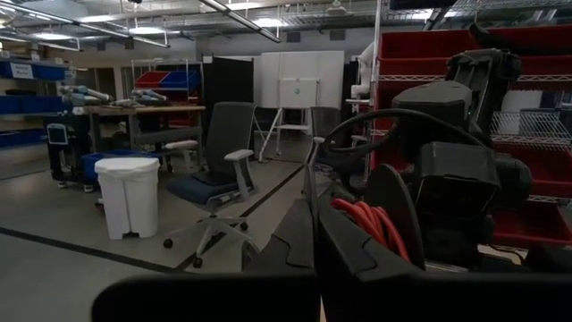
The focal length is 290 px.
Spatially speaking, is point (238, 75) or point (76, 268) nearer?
point (76, 268)

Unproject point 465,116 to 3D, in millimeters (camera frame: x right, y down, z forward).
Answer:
(144, -38, 232)

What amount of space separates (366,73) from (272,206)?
157.2 centimetres

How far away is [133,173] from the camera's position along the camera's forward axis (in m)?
2.172

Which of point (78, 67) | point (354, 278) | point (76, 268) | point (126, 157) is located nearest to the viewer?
point (354, 278)

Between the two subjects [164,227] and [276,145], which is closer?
[164,227]

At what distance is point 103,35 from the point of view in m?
5.492

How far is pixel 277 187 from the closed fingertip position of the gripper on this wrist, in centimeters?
357.3

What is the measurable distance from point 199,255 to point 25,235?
60.97 inches

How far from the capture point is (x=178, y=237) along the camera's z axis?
7.613ft

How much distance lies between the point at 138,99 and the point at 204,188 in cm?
211.6

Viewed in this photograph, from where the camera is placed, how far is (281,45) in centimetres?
528.3

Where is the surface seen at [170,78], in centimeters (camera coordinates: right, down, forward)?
(-193.6, -140.3, 473.8)

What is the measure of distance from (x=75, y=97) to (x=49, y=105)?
1.854m

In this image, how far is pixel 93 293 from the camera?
164.4cm

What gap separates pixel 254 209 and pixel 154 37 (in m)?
4.691

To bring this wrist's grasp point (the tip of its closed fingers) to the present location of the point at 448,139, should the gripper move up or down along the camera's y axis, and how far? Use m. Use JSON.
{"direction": "up", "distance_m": 0.038}

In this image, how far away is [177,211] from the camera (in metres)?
2.834

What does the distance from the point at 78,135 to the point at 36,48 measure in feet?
9.422

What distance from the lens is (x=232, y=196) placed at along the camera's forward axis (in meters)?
2.086

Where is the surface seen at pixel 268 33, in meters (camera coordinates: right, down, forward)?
(-0.346, -2.343, 5.196)

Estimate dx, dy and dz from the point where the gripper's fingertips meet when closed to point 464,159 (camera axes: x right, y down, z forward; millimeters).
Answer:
(106, -22, 79)

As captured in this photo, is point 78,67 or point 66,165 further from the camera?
point 78,67

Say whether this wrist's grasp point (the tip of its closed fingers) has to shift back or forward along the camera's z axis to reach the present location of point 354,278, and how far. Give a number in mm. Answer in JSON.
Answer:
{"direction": "back", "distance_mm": 49}

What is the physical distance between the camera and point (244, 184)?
2.028 m

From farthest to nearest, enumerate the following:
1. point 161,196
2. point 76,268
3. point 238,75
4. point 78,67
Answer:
point 78,67
point 238,75
point 161,196
point 76,268

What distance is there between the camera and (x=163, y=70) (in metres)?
5.179
